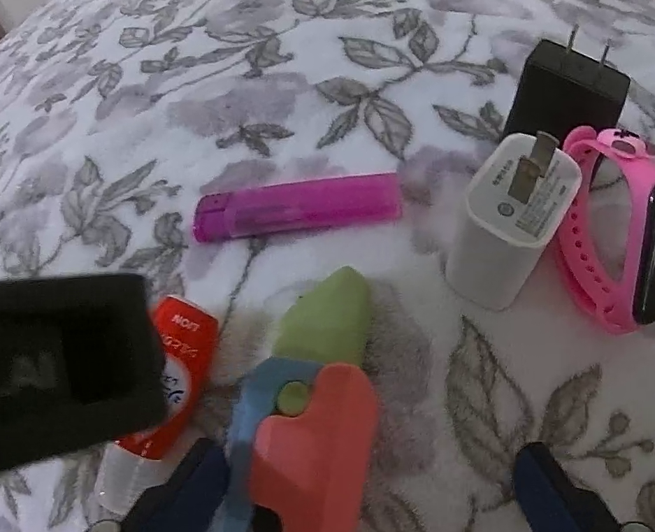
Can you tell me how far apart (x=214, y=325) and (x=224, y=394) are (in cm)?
2.4

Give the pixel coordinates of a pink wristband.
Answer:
(623,240)

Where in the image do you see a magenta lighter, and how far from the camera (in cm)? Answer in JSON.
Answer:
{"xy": [298, 207], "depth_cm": 16.2}

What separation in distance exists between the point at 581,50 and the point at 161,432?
11.19 inches

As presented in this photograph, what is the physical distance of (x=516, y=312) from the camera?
137mm

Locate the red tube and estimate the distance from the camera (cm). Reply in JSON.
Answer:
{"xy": [179, 373], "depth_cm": 13.0}

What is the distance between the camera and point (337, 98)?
0.201 metres

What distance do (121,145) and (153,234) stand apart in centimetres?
7.6

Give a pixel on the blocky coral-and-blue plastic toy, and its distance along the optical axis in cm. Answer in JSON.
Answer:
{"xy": [306, 477], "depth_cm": 9.6}

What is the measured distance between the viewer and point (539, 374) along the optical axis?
12.6cm

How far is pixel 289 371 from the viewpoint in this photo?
0.110 metres

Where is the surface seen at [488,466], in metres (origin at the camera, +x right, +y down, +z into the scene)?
(0.049, 0.061, 0.115)

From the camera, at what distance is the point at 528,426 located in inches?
4.66

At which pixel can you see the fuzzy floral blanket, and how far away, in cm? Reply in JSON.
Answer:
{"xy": [289, 45], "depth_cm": 23.4}

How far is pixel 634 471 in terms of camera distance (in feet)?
0.338

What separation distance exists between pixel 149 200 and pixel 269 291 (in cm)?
8.3

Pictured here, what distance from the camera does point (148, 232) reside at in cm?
18.1

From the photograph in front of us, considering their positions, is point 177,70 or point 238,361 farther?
point 177,70

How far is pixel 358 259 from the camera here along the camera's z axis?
156 millimetres

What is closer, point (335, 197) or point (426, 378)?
point (426, 378)

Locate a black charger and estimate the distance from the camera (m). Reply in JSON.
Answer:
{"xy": [564, 91], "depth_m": 0.125}

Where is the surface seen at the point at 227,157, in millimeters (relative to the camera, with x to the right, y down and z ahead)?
(-47, -51, 194)

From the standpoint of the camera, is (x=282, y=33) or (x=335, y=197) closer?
(x=335, y=197)
